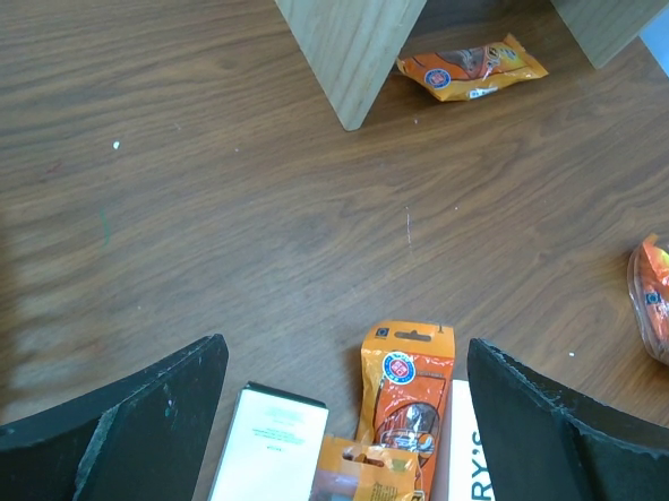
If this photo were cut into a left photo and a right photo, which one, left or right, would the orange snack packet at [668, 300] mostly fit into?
right
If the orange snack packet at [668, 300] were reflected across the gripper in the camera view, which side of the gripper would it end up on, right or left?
left
